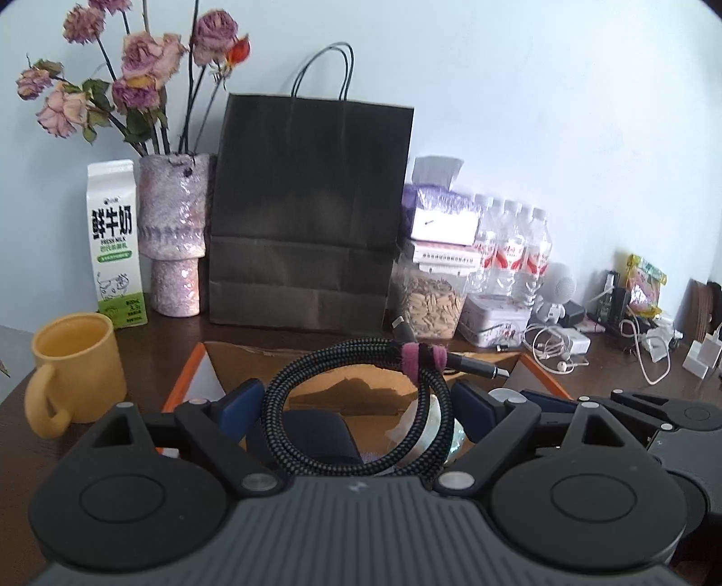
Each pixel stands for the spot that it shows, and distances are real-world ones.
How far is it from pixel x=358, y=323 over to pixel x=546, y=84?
22.8 inches.
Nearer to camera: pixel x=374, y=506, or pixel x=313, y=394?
Pixel x=374, y=506.
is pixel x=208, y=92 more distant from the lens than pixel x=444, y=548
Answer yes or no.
Yes.
